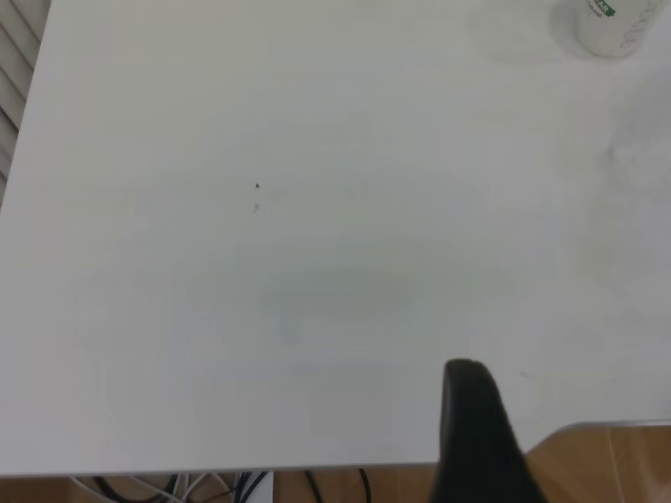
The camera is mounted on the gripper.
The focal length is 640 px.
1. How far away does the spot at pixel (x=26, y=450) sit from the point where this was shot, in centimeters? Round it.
Maybe 47 cm.
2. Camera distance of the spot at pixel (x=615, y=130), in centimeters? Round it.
It's about 57 cm away.
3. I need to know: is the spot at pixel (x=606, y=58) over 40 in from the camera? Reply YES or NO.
NO
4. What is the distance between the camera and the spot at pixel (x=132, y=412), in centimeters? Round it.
I'd estimate 48 cm.
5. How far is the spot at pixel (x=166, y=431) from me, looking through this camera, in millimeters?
Approximately 471 mm.
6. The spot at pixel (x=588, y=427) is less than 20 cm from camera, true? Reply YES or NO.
NO
